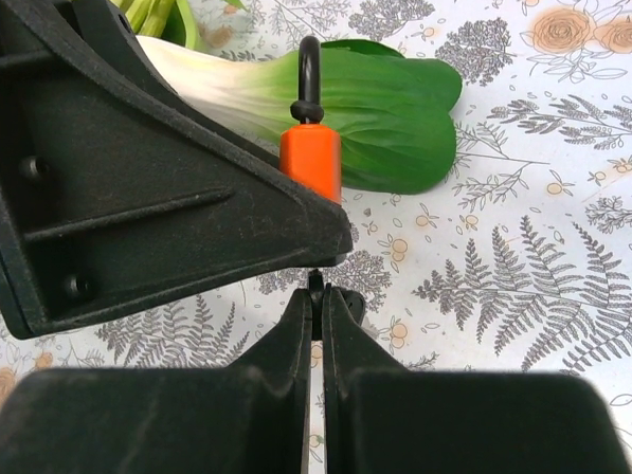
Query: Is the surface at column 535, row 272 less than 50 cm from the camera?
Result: Yes.
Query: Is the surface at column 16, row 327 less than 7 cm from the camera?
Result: No.
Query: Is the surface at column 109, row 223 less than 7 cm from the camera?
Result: No.
